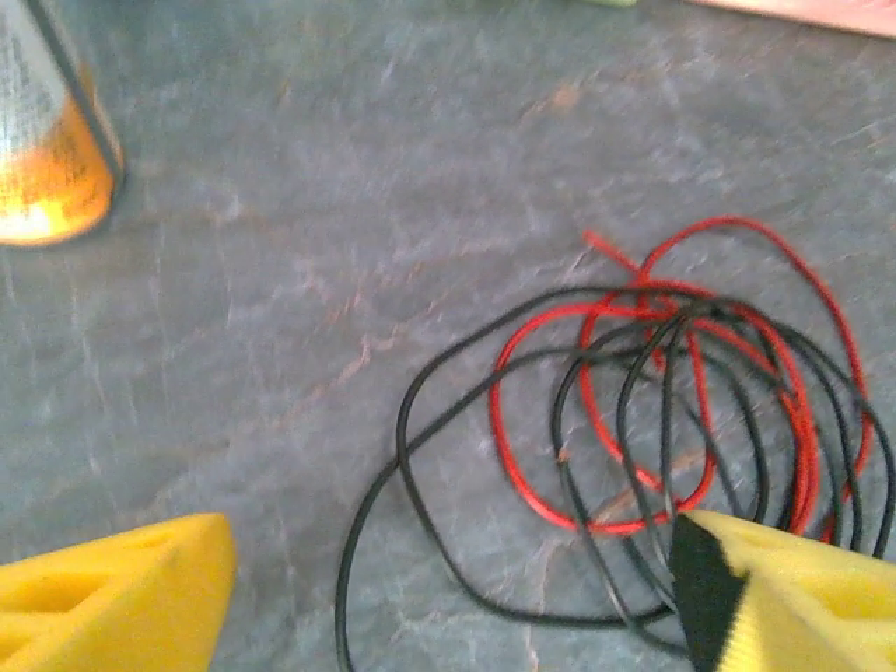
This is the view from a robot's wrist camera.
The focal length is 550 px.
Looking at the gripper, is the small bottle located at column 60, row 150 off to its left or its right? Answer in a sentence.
From the hand's current position, the small bottle located at column 60, row 150 is to the left.
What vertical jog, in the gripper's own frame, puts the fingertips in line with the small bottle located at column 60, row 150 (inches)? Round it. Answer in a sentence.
The TCP, moving up or down in the tool frame to center on the small bottle located at column 60, row 150, needs to go 2 in up.
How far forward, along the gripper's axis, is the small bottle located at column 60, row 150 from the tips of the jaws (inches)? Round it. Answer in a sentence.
Only counting the approach direction, the small bottle located at column 60, row 150 is forward of the fingertip plane by 3 in.
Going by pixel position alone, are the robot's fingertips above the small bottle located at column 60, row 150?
No.
